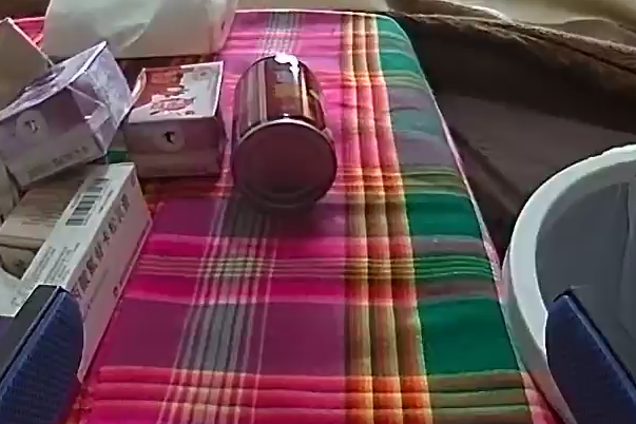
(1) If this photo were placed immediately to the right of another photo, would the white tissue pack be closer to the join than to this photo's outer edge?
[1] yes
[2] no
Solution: [1]
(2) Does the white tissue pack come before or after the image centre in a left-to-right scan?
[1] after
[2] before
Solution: [2]
